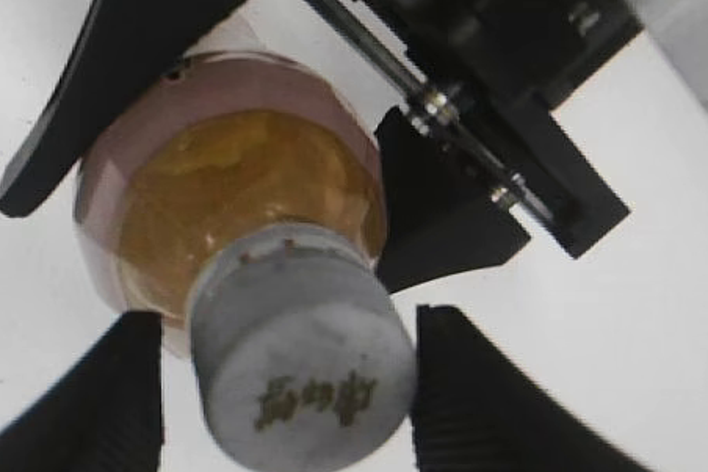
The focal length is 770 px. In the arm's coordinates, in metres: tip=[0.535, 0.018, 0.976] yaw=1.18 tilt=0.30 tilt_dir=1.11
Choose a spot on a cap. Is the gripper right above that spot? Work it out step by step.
Cap: pixel (293, 372)
Where the gripper would land: (294, 371)
Gap right in the picture ~ -0.005 m
Gap up in the picture ~ 0.013 m
Picture right, in the arm's axes = (cos(yaw), sin(yaw)) = (cos(1.18), sin(1.18)) = (0.381, 0.925)
Picture up, in the arm's axes = (-sin(yaw), cos(yaw)) = (-0.925, 0.381)
Move = gap right * picture right + gap up * picture up = -0.005 * (0.381, 0.925) + 0.013 * (-0.925, 0.381) = (-0.014, 0.000) m
Target = tip + move = (0.535, 0.018) + (-0.014, 0.000) = (0.521, 0.018) m
Length of the move = sqrt((-0.014)**2 + 0.000**2) = 0.014 m
Lined up (within 0.02 m)? 0.014 < 0.02, so yes
